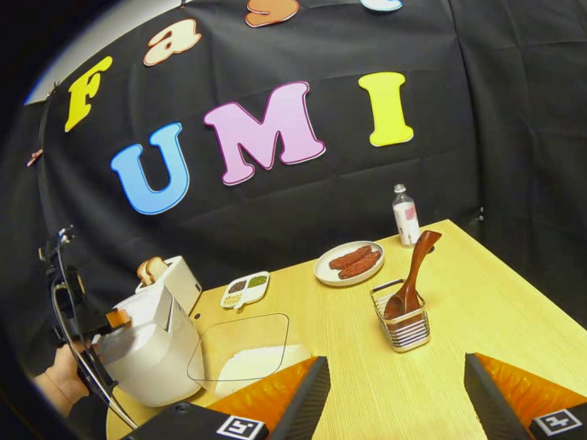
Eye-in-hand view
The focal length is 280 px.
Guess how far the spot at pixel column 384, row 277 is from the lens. Roughly 63.7 cm from the viewpoint.
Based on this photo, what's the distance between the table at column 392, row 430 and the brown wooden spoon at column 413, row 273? Around 28.9 cm, point to point.
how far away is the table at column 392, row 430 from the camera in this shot 25.6 cm or so.
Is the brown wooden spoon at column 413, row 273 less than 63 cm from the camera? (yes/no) yes
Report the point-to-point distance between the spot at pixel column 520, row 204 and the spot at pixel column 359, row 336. They're about 77.9 cm apart.
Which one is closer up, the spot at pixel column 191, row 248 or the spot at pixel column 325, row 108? Pretty sure it's the spot at pixel column 325, row 108.
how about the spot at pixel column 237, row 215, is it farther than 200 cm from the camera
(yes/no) no
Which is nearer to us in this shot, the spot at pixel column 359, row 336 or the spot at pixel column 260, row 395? Looks like the spot at pixel column 260, row 395.
